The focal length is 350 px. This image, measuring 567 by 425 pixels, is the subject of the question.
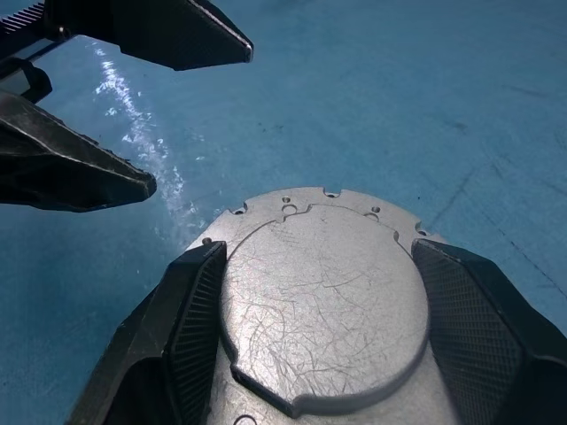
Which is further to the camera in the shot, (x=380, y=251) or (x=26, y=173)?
(x=380, y=251)

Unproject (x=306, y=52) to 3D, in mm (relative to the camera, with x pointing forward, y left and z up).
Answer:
(318, -24, 146)

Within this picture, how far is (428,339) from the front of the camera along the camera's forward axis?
84mm

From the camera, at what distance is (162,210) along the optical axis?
194 mm

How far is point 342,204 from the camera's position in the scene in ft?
0.383

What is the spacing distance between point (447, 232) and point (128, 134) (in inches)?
8.57

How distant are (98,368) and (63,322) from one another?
0.356 ft

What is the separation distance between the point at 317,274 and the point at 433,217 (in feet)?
0.301

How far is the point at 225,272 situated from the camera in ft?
0.315

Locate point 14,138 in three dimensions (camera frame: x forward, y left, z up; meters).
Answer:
(0.074, 0.057, 0.016)

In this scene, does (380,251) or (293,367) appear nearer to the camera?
(293,367)

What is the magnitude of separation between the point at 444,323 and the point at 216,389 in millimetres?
55

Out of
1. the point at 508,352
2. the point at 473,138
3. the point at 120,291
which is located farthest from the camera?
the point at 473,138

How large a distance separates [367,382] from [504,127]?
0.643 feet

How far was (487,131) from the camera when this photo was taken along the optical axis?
0.206 meters

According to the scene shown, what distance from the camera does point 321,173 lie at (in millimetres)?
206

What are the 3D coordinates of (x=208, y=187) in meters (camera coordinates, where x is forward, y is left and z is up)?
(0.206, 0.042, 0.015)

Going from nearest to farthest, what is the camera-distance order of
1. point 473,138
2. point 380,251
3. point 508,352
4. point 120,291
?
point 508,352, point 380,251, point 120,291, point 473,138

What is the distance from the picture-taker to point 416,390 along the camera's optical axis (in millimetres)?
78

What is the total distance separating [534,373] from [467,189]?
13.1cm

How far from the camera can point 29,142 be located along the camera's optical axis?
2.89 inches

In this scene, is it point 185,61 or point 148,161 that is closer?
point 185,61

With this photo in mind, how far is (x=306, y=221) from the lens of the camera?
10.8 cm
